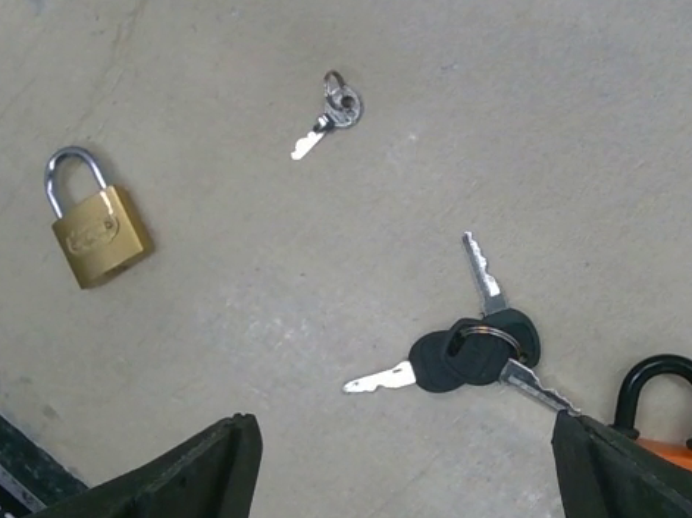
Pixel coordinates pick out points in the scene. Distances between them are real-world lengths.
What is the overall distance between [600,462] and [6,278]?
288 mm

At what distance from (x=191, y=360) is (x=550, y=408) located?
0.149 meters

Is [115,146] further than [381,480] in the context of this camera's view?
Yes

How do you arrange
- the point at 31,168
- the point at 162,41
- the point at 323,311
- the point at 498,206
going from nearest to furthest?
the point at 498,206 < the point at 323,311 < the point at 162,41 < the point at 31,168

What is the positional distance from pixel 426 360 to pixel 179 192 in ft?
0.410

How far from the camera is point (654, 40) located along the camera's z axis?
0.684 feet

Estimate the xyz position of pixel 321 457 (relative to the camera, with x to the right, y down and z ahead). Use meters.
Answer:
(-0.010, 0.080, 0.257)

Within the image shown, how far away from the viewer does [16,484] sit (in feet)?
1.028

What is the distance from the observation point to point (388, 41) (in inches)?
9.52

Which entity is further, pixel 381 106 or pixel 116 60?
pixel 116 60

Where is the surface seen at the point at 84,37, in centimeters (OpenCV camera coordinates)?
(-11.0, -9.4, 29.0)

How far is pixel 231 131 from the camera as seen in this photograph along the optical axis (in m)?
0.266

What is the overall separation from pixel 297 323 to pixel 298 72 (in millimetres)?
98

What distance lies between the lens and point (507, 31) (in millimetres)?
226

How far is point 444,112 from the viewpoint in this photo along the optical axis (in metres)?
0.235

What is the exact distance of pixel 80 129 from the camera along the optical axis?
29.3 centimetres

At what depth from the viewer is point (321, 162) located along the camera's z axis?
0.830ft

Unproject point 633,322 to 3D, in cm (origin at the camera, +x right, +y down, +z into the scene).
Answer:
(10.1, 2.2, 21.2)

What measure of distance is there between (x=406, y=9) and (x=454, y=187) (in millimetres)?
68

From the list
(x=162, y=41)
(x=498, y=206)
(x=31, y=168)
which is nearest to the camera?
(x=498, y=206)

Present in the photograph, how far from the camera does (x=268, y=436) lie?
0.265 meters

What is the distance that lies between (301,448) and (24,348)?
144 millimetres

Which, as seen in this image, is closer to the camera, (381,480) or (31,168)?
(381,480)
